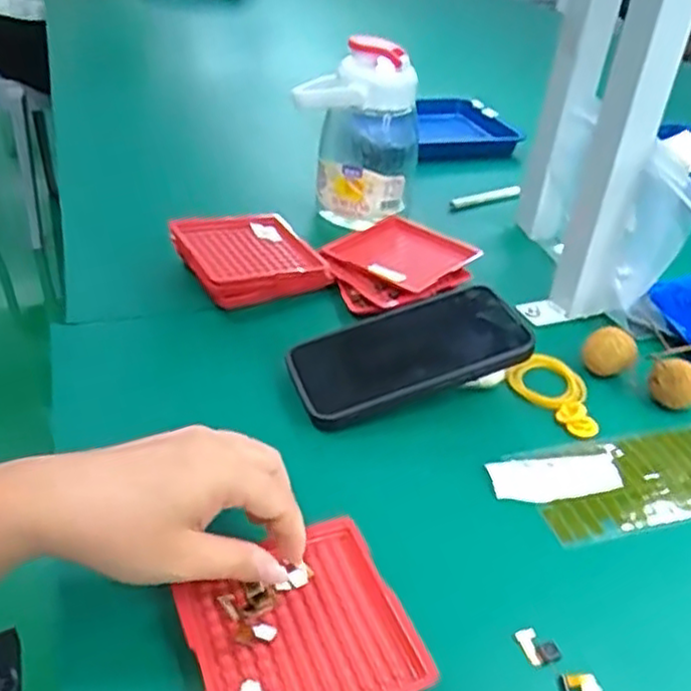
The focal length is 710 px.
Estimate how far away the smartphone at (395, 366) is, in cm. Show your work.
Edges: (299, 393), (518, 314)
Physical size across the line of sight: about 16.0 cm
Apparent size = sqrt((518 - 299)^2 + (393 - 314)^2) = 233 px
Depth = focal length * physical size / apparent size = 710 * 16.0 / 233 = 48.8 cm
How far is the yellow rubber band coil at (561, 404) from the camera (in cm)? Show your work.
Edges: (511, 367), (598, 432)
Physical size across the line of sight: about 7.8 cm
Apparent size = sqrt((598 - 511)^2 + (432 - 367)^2) = 109 px
Depth = focal length * physical size / apparent size = 710 * 7.8 / 109 = 50.8 cm
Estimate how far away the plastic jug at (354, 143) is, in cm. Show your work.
Edges: (352, 36), (393, 215)
Physical size across the line of sight: about 17.1 cm
Apparent size = sqrt((393 - 352)^2 + (215 - 36)^2) = 184 px
Depth = focal length * physical size / apparent size = 710 * 17.1 / 184 = 66.0 cm
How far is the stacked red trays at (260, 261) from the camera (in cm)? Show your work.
Edges: (169, 222), (333, 282)
Physical size across the line of sight: about 14.4 cm
Apparent size = sqrt((333 - 169)^2 + (282 - 222)^2) = 175 px
Depth = focal length * physical size / apparent size = 710 * 14.4 / 175 = 58.4 cm
